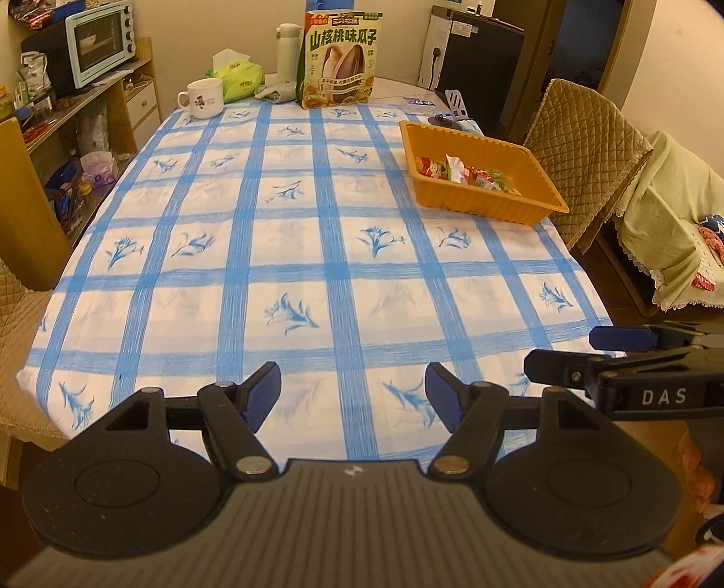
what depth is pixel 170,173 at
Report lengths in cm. 51
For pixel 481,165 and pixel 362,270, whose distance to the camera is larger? pixel 481,165
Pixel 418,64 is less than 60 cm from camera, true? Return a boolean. false
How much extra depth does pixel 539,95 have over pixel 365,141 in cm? 172
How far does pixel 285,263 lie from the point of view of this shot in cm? 40
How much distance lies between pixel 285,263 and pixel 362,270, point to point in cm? 9
